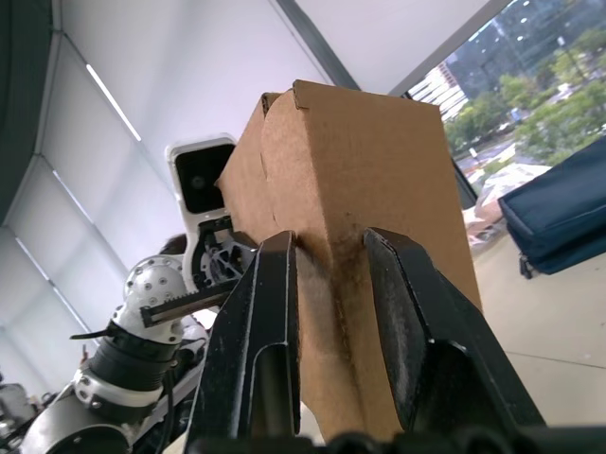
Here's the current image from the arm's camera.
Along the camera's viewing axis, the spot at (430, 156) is 13.0cm out.
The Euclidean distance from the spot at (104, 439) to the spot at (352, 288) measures 28.8cm.
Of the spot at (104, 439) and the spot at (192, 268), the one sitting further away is the spot at (104, 439).
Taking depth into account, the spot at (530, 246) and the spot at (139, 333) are 44.2cm apart.
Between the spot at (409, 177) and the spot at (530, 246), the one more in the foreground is the spot at (409, 177).
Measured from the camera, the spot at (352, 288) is 9.8cm away.
